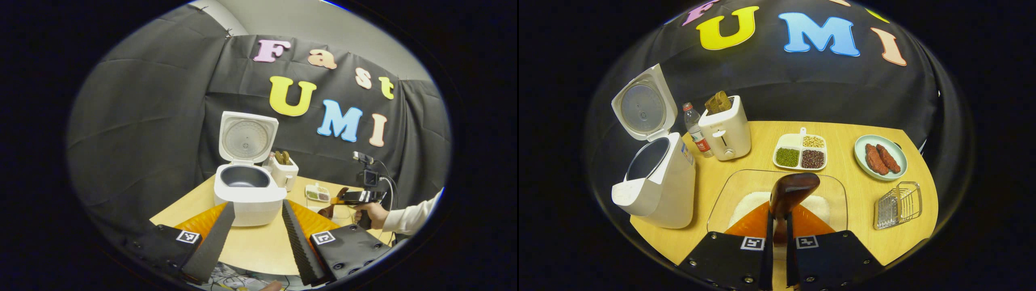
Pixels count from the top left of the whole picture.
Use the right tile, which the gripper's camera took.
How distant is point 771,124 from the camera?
1.821 feet

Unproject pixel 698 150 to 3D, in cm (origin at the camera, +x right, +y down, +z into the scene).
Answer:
(-32.4, 1.1, 45.5)

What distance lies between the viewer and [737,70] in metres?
0.453

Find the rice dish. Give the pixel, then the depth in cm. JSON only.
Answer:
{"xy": [745, 182], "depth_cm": 33.7}

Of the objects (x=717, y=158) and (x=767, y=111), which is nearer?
(x=717, y=158)

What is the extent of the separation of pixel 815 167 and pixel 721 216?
0.284 m

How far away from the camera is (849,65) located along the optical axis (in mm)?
388

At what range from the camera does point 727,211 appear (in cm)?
26.9

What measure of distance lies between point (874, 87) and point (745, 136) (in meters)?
0.636

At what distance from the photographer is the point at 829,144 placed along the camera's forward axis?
0.411m

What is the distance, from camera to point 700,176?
0.363 metres

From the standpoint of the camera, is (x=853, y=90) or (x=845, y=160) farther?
(x=853, y=90)

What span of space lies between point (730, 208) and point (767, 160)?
194mm

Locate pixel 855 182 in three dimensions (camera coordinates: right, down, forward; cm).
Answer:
(20.3, 10.0, 28.7)

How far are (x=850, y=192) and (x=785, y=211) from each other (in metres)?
0.252

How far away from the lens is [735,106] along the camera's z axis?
14.22 inches

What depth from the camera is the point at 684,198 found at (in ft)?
0.752

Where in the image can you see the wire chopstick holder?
(898, 205)

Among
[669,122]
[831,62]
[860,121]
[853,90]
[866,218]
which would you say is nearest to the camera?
[866,218]
